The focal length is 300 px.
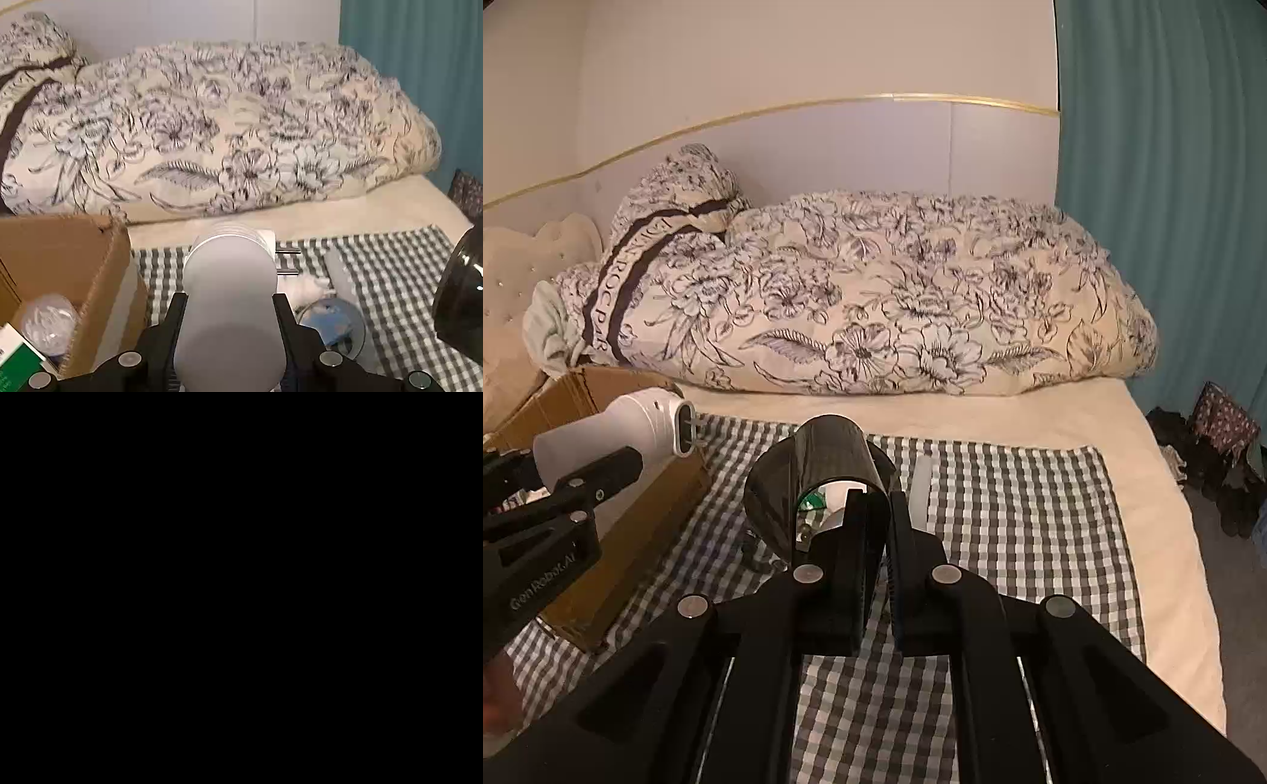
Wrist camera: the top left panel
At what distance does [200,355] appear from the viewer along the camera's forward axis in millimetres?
78

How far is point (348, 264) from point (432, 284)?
0.14m

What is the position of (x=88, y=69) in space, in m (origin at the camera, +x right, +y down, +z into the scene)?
(-0.436, -0.379, 0.758)

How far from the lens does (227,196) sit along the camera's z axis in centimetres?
50.7

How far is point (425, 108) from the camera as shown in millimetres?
1275

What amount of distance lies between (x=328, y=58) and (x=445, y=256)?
0.56m

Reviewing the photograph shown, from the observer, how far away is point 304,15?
3.359 feet

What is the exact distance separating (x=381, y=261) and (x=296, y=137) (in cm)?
26.4

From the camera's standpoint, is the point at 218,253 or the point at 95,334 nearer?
the point at 218,253

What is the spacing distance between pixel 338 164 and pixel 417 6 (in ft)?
3.66

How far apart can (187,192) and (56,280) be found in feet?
0.81

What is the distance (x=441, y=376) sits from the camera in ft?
0.83

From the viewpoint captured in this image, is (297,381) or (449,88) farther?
(449,88)

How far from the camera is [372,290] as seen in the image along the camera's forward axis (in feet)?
1.24

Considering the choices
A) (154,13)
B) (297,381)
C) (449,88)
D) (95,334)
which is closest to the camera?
(297,381)

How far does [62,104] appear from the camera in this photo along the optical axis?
1.619 feet

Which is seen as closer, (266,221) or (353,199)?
(266,221)

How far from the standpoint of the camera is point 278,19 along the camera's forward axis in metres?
1.03

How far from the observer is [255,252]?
0.411 feet

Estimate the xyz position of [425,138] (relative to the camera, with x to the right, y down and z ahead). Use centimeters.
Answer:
(44.4, -14.9, 63.2)

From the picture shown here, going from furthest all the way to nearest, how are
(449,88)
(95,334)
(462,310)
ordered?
1. (449,88)
2. (95,334)
3. (462,310)

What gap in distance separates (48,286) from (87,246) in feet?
0.37

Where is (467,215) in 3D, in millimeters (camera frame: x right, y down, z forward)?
(1370, 79, 1466)
